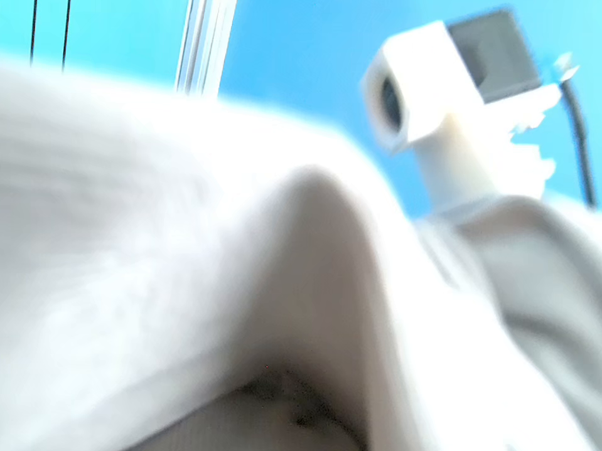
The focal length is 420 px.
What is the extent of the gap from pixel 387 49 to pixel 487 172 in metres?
0.050

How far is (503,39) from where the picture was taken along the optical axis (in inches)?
5.75

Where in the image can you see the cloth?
(236,308)

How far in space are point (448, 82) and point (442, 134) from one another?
0.015 metres

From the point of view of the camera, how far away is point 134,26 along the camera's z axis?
43.8cm

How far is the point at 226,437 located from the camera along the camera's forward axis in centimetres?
7.1

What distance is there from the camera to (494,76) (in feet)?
0.473

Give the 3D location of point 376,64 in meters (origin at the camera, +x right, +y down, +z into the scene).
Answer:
(0.026, -0.054, 0.157)

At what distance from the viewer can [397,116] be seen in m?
0.157

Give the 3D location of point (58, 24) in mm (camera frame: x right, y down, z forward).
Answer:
(-221, -170, 352)

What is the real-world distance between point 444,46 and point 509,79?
2.2 centimetres

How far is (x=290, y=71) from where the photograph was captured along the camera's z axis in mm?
527

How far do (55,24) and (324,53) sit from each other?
0.295m

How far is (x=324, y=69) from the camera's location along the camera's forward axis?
514mm

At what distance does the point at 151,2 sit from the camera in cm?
45.2
